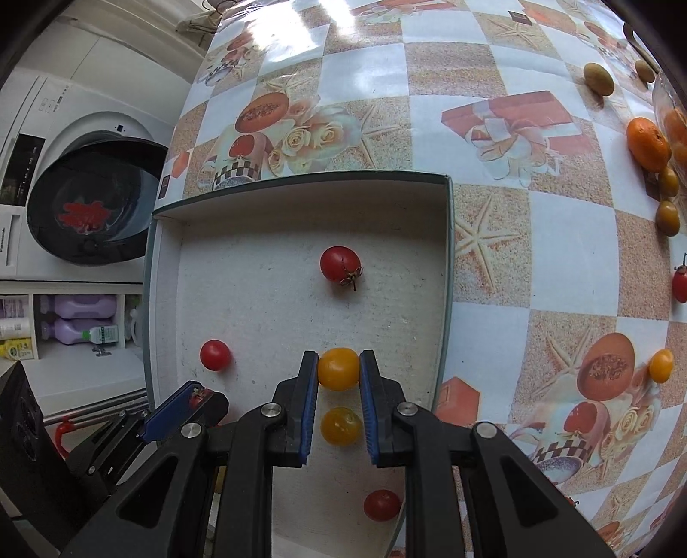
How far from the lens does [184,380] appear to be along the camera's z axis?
0.637 feet

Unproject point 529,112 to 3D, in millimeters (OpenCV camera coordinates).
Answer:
(118, -111, 100)

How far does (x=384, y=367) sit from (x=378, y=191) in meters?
0.088

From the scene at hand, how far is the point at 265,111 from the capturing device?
0.168 metres

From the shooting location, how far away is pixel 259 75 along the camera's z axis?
6.84 inches

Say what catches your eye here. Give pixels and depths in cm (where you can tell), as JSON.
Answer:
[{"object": "yellow cherry tomato", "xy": [338, 368], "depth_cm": 11.5}, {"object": "tray", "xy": [447, 275], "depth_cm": 9.4}, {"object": "stem", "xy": [352, 279], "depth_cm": 12.6}, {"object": "washing machine", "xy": [86, 202]}]

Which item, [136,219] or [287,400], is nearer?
[287,400]

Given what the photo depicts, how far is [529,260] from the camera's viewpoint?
0.353ft

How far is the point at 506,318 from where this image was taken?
0.113 m

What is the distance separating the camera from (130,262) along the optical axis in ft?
2.202

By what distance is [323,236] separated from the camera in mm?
145

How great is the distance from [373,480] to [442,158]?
0.193m

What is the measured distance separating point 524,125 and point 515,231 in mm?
71

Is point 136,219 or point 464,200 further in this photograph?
point 136,219

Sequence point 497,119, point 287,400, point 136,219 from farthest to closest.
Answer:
point 136,219 > point 497,119 > point 287,400

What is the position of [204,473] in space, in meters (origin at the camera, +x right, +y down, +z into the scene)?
(-0.040, 0.054, 0.058)

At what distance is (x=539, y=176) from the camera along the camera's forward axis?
0.337ft

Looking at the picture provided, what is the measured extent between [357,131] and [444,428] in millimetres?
160
